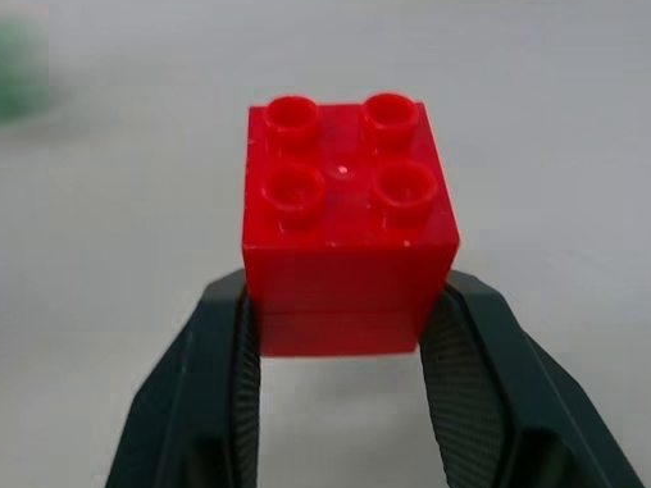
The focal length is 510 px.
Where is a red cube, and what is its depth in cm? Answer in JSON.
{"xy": [353, 238], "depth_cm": 7.3}
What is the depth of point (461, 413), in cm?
7.2
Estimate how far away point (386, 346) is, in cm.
9.3
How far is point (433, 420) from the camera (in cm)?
8.4
